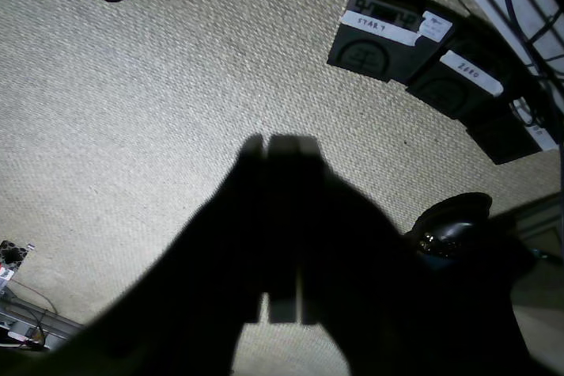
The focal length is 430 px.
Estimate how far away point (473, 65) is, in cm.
53.2
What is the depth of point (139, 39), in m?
0.624
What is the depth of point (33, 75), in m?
0.698
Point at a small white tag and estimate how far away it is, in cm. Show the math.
Pixel: (365, 23)
Edge pixels: (343, 15), (415, 39)
Size in pixels = √((415 − 343)² + (39 − 15)²) = 76 px
Real size ≈ 9.2 cm
Depth = focal length × real size / size in pixels = 430 × 9.2 / 76 = 52.1 cm
